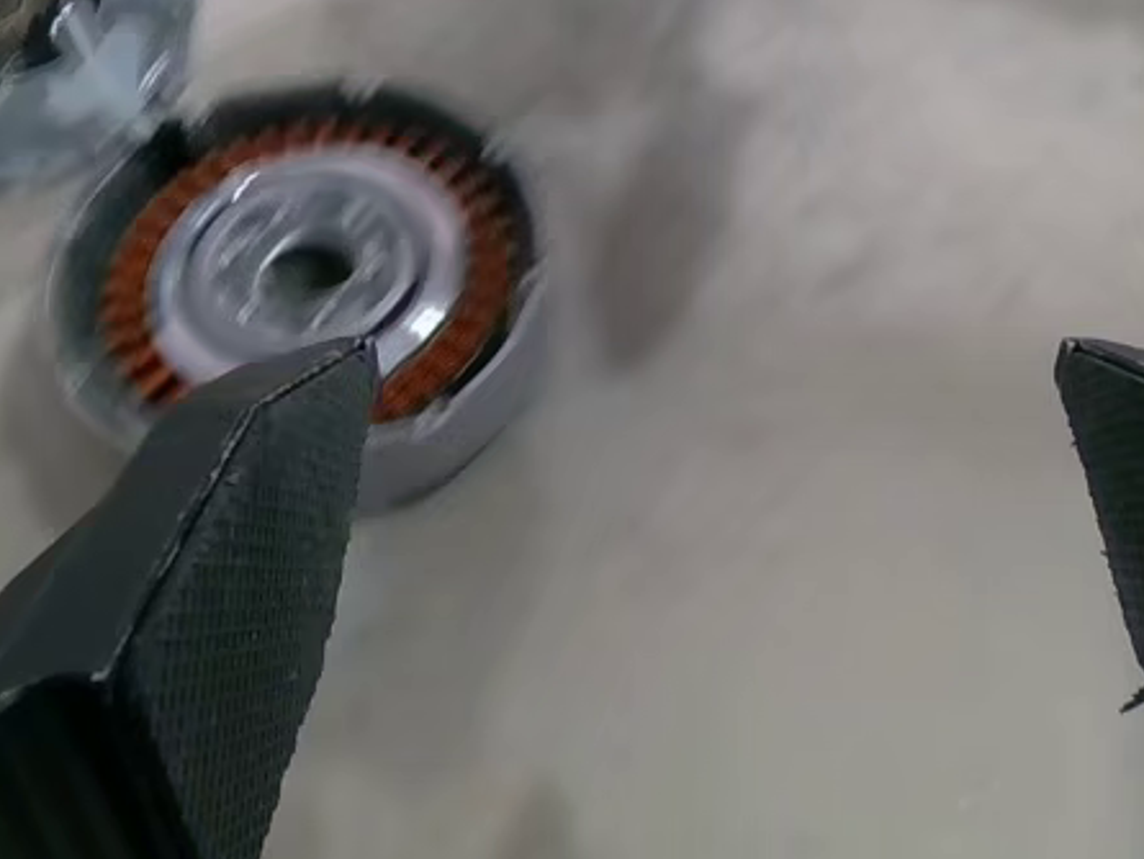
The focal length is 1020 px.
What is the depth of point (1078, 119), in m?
0.238
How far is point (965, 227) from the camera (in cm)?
21.7
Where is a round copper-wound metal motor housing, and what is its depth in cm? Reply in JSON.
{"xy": [312, 214], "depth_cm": 19.0}
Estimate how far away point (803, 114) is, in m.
0.234
